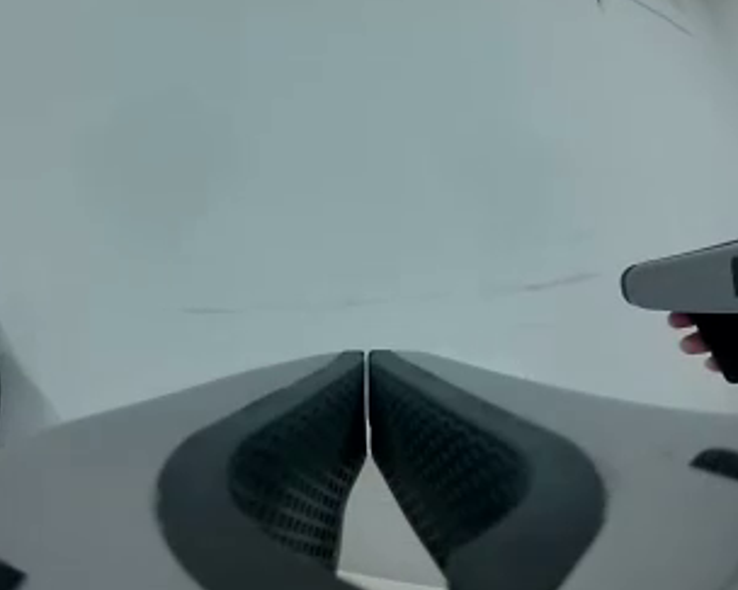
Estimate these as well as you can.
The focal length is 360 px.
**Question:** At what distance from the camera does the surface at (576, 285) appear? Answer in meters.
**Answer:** 0.935 meters

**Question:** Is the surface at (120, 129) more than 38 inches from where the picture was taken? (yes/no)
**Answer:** no

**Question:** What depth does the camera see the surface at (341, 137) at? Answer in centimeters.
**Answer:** 66.8 centimeters

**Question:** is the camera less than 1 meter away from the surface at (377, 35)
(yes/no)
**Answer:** yes

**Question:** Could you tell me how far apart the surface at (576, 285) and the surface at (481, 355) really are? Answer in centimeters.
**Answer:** 35.0 centimeters

